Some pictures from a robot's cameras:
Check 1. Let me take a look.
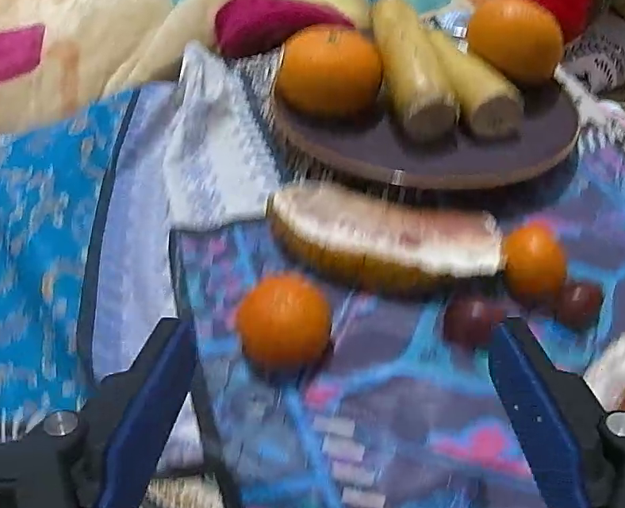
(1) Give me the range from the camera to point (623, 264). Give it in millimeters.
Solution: 214
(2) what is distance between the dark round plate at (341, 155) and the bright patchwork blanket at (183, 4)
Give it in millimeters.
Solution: 337
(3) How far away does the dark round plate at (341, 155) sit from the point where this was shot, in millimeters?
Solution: 258
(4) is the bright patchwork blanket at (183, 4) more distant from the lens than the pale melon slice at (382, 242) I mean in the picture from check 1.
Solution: yes
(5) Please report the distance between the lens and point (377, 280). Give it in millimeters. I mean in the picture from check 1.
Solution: 207
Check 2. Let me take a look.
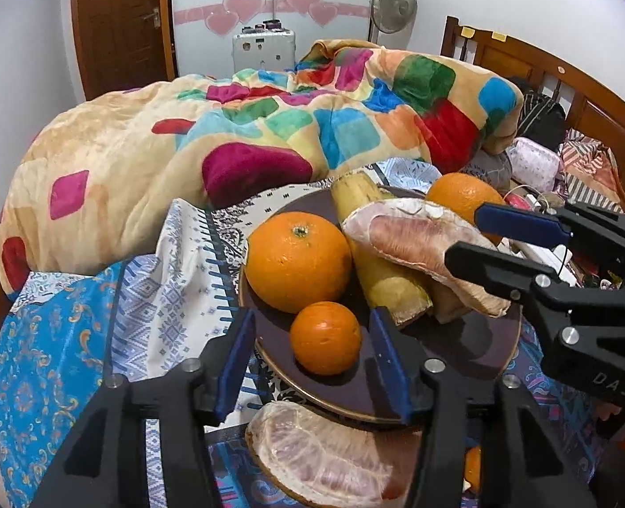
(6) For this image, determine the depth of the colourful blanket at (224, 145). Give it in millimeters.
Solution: 327
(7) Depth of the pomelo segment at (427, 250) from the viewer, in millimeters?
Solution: 130
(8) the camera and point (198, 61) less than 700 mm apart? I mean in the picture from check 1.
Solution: yes
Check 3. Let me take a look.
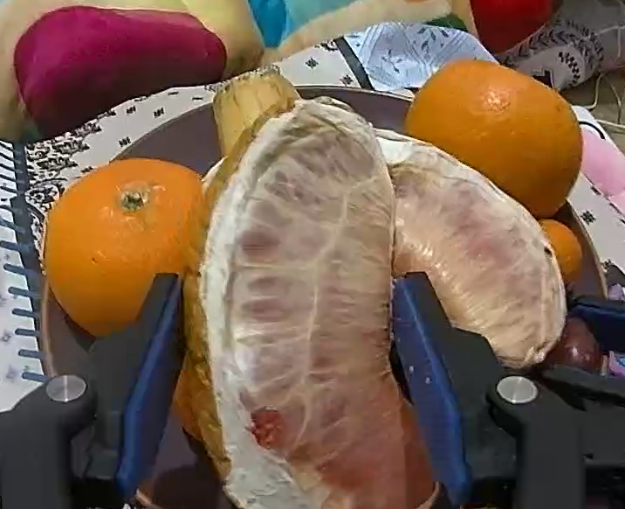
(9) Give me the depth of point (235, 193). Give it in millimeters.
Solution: 114
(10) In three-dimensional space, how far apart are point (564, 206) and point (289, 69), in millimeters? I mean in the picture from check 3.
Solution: 188
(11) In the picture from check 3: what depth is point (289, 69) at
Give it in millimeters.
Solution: 311
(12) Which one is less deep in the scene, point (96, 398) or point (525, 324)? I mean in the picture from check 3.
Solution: point (96, 398)
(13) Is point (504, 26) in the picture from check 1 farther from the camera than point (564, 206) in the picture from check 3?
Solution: yes
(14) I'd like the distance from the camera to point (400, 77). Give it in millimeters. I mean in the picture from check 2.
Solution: 538
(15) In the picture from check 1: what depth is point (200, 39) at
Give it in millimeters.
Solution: 457
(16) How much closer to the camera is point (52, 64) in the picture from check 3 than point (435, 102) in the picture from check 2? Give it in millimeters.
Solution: 184
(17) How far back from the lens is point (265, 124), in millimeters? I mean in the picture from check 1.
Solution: 307
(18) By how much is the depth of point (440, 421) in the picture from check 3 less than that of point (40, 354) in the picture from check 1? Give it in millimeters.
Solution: 114
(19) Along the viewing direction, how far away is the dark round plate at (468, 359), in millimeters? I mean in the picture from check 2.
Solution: 137
